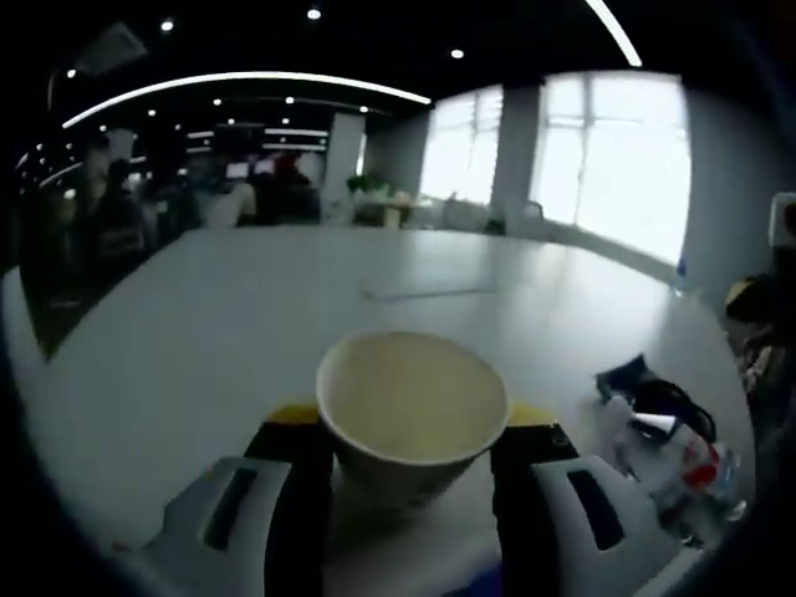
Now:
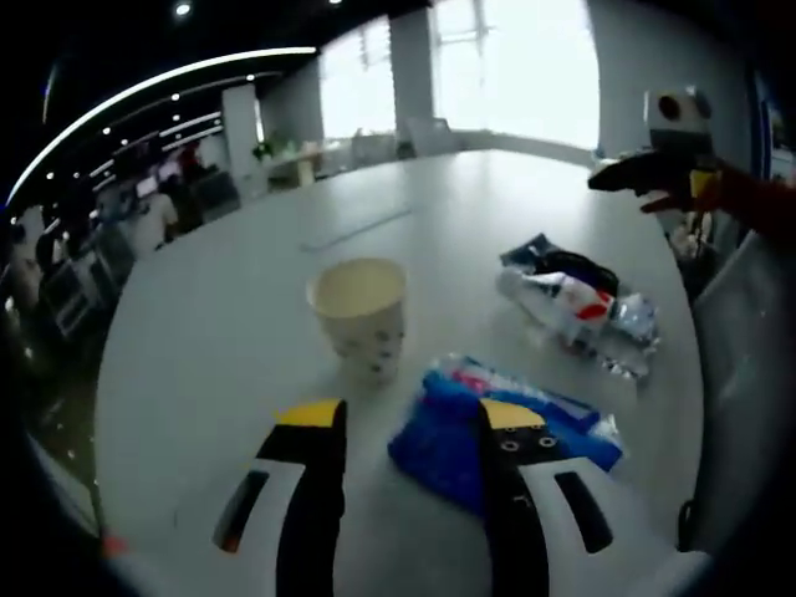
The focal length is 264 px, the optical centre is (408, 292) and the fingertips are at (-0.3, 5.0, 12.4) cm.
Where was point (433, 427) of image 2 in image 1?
out of view
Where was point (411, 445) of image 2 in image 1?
out of view
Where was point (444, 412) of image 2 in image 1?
out of view
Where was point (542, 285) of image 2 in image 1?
[650, 427]
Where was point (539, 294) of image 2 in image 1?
[640, 435]
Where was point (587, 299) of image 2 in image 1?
[701, 457]
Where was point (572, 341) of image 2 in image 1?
[662, 508]
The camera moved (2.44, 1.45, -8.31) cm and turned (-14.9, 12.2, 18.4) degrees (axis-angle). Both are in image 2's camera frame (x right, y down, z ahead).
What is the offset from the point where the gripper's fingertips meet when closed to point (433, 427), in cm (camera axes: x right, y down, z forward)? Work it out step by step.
Match in image 1: out of view, so can't triangulate
Estimated depth: about 14.5 cm
Right of the camera: about 1.5 cm
Down from the camera: about 8.2 cm
From the fingertips = (right, down, depth) - fingertips = (1.5, 8.2, 14.5) - (-0.3, 5.0, 12.4) = (1.8, 3.2, 2.1) cm
Between the fingers? no
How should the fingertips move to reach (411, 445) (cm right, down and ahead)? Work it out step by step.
Match in image 1: out of view, so can't triangulate
Estimated depth: about 14.4 cm
Right of the camera: about 0.1 cm
Down from the camera: about 9.5 cm
From the fingertips = (right, down, depth) - fingertips = (0.1, 9.5, 14.4) - (-0.3, 5.0, 12.4) = (0.4, 4.5, 2.0) cm
Between the fingers? no
